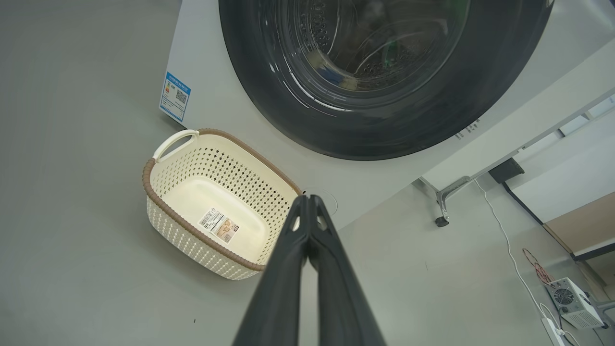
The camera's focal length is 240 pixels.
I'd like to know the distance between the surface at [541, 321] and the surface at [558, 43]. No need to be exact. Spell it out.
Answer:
One hundred sixty-seven centimetres.
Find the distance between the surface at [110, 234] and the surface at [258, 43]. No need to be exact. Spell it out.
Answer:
Forty-two centimetres.
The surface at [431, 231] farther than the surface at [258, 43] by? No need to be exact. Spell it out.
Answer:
Sixty-six centimetres.
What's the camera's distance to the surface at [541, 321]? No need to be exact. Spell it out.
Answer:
One hundred twenty-one centimetres.
